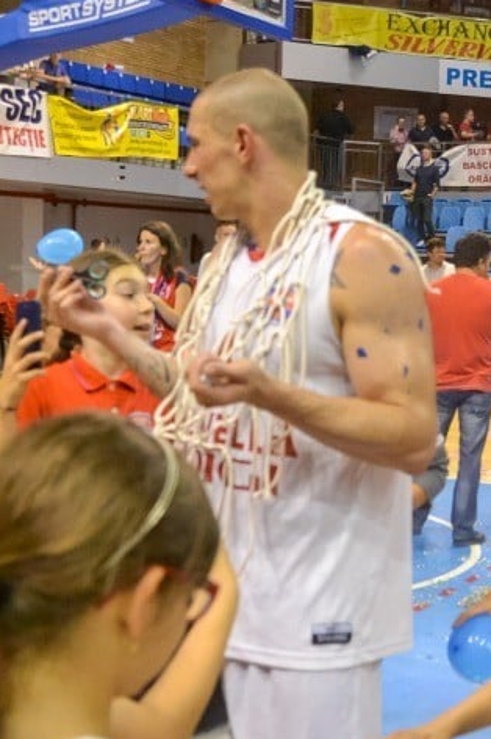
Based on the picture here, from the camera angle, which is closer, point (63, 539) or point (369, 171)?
point (63, 539)

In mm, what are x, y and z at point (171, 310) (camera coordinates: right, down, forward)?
(-441, -350, 7032)

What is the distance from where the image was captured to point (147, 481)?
4.25 ft

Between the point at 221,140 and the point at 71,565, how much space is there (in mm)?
1532

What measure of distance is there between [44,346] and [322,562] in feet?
4.65

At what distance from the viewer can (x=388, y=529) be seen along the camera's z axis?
8.35ft

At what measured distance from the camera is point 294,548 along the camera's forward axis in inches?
97.7

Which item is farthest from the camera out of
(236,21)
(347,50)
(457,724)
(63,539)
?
(347,50)

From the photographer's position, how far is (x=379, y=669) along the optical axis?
2546 millimetres

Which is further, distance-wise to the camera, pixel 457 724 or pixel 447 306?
pixel 447 306

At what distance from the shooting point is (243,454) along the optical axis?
255 centimetres

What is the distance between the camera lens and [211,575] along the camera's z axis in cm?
191

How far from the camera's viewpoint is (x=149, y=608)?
1279mm

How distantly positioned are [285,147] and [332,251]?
280 millimetres

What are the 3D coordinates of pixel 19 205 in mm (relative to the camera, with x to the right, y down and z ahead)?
(-3801, -2754, 20038)

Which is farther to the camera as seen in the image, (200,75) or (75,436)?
(200,75)

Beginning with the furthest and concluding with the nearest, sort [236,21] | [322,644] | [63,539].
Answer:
[236,21], [322,644], [63,539]

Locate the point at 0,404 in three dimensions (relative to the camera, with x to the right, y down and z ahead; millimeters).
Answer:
(-682, 100, 3308)

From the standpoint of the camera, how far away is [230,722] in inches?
95.8

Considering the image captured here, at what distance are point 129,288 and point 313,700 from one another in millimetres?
1942

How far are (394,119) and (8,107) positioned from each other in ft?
38.5

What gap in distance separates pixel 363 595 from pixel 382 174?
74.5 feet

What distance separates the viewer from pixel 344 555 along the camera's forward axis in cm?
247
